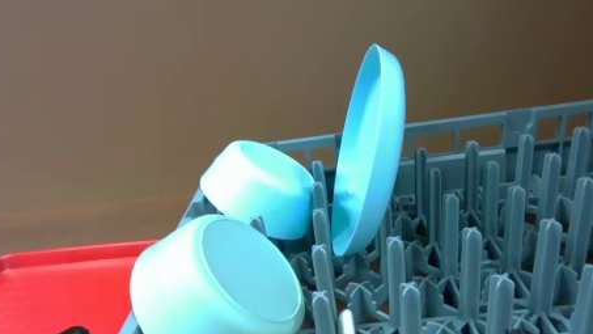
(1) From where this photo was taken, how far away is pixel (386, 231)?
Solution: 418 mm
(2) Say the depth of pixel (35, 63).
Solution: 599 mm
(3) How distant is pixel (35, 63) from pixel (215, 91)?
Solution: 253 mm
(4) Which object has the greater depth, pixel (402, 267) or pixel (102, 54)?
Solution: Pixel (102, 54)
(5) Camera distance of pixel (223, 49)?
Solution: 579 mm
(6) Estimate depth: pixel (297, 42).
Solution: 571 mm
